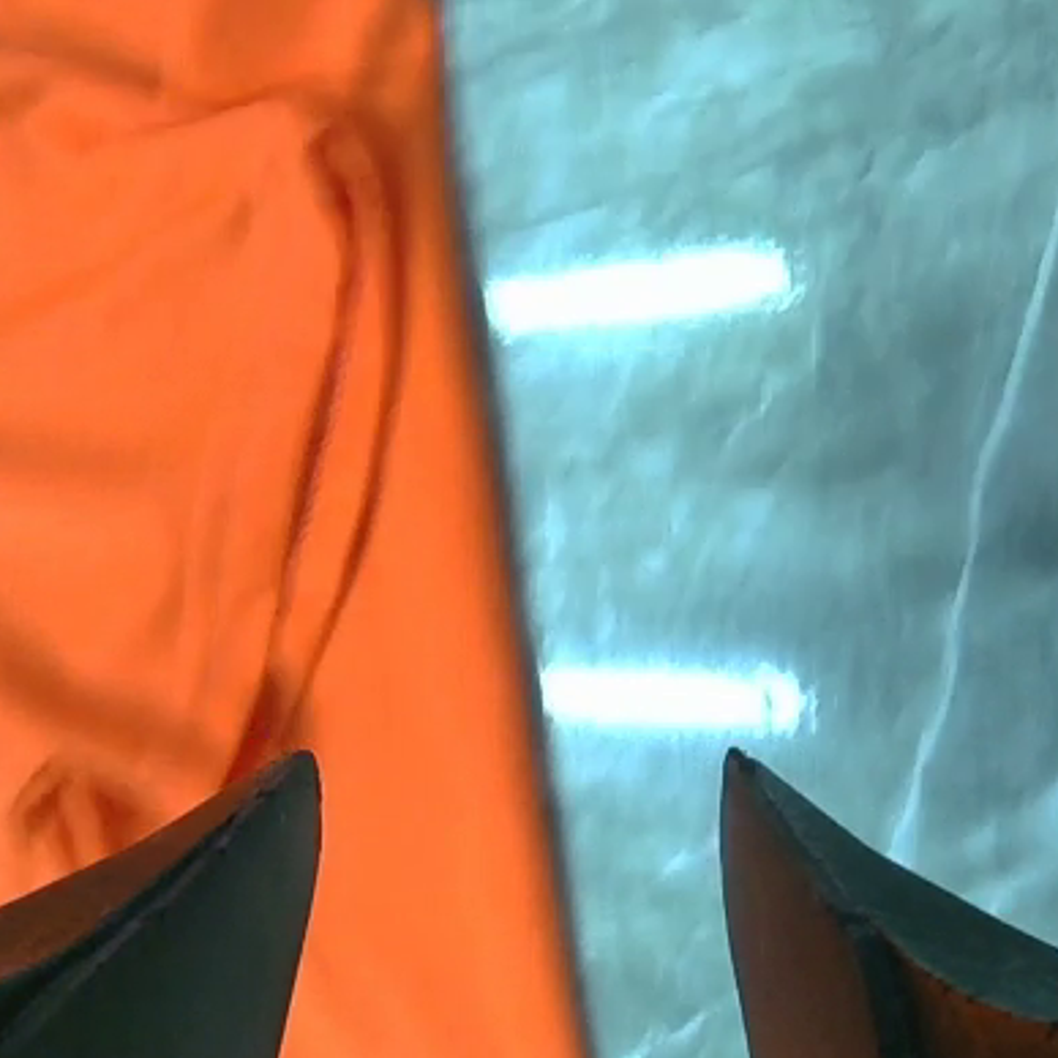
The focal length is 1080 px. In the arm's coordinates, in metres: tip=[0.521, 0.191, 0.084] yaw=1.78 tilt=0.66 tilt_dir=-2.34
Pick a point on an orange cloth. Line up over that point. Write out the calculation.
Orange cloth: pixel (69, 309)
Going straight down, the gripper lands at: (663, 639)
Error right in the image: about -0.123 m
Error up in the image: about 0.060 m
Image right, in the arm's axes = (cos(yaw), sin(yaw)) = (cos(1.78), sin(1.78)) = (-0.208, 0.978)
Image up, in the arm's axes = (-sin(yaw), cos(yaw)) = (-0.978, -0.208)
Move = error right * image right + error up * image up = -0.123 * (-0.208, 0.978) + 0.060 * (-0.978, -0.208) = (-0.033, -0.133) m
Goal = tip + move = (0.521, 0.191) + (-0.033, -0.133) = (0.488, 0.058) m
Distance to move = sqrt((-0.033)^2 + (-0.133)^2) = 0.137 m
Lined up before the move (within 0.02 m)? 0.137 >= 0.02, so no
